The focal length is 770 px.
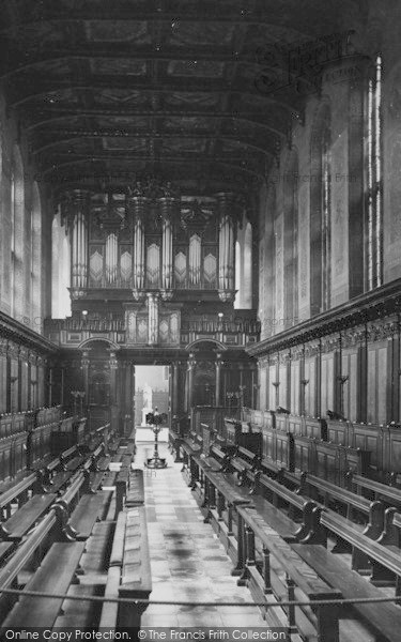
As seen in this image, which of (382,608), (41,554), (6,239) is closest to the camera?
(382,608)

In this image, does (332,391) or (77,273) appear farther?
(77,273)

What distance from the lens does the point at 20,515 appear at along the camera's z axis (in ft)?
24.4

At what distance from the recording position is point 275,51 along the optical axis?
18375mm

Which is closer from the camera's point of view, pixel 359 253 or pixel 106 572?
pixel 106 572

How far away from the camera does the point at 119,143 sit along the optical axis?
26156 mm

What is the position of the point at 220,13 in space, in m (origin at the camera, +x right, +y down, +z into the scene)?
(0.44, -6.65, 16.58)

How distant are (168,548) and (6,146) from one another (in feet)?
46.5

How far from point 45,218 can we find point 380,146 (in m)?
15.5

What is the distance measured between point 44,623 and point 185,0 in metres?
14.9

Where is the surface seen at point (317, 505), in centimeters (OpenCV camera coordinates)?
(93, 147, 609)

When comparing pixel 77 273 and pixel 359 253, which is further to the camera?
pixel 77 273

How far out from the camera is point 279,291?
2481 cm

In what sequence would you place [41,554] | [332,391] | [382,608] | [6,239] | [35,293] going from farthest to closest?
[35,293]
[6,239]
[332,391]
[41,554]
[382,608]

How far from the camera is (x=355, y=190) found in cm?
1608

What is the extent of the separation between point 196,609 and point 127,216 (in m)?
24.0

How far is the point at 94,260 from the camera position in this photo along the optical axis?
95.7 ft

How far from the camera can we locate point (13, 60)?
18672 millimetres

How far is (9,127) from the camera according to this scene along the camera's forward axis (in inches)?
820

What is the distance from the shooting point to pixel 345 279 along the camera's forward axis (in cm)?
1616

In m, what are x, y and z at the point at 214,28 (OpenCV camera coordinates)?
(0.32, -6.66, 17.45)

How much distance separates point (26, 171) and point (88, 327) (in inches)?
249

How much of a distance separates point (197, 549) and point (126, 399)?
1823 centimetres
